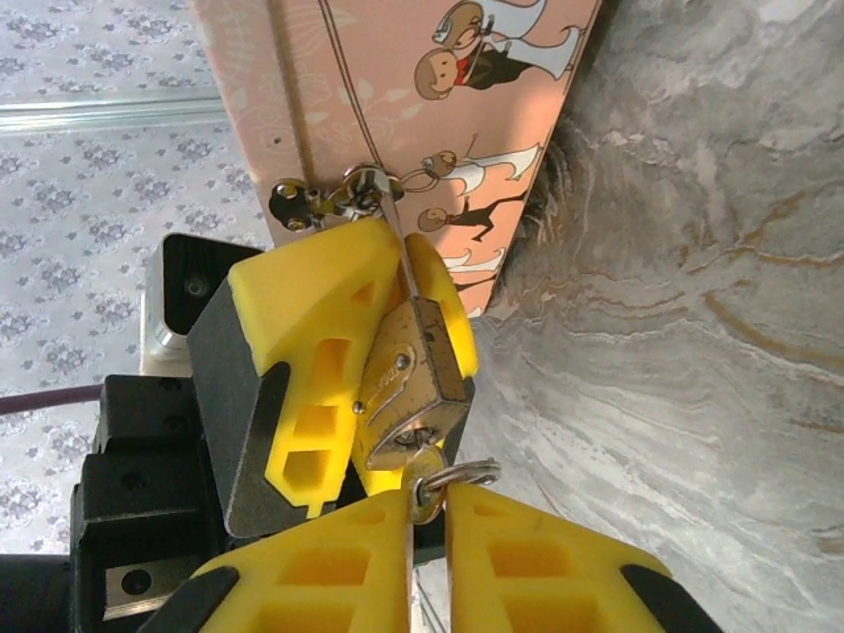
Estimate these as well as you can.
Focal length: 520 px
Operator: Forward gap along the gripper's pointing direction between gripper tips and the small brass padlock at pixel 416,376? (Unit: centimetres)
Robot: Around 1.7 centimetres forward.
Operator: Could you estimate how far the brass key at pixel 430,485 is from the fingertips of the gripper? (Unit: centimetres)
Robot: That's about 0.6 centimetres.
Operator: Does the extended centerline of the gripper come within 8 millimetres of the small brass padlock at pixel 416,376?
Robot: Nope
